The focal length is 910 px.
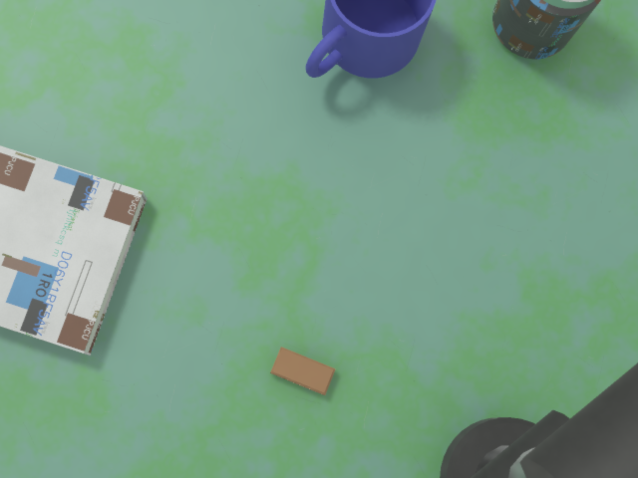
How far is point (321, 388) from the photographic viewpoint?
0.71 metres

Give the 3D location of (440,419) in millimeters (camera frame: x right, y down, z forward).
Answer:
(95, 142, 719)

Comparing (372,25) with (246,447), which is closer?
(246,447)

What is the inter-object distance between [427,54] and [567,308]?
0.792 feet

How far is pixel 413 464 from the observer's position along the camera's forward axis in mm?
711

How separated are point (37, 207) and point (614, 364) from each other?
0.47m

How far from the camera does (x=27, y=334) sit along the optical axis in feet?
2.27

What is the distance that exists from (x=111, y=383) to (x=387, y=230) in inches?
9.90

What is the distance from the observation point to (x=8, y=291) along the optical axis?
2.287 feet

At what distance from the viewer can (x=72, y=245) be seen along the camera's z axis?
27.80 inches

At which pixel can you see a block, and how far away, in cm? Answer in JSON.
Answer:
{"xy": [302, 370], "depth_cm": 70.9}

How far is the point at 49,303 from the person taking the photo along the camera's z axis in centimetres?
69.7

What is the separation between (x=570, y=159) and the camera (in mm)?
764

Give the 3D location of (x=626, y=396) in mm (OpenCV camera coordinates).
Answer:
(118, 61, 354)

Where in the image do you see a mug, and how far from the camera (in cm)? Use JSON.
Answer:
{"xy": [365, 45], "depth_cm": 70.5}

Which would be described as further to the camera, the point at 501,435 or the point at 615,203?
the point at 615,203

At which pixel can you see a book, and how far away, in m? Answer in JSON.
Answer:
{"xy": [3, 235], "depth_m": 0.705}

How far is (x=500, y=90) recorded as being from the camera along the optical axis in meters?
0.77

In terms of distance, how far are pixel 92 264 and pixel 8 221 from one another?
7.4 cm
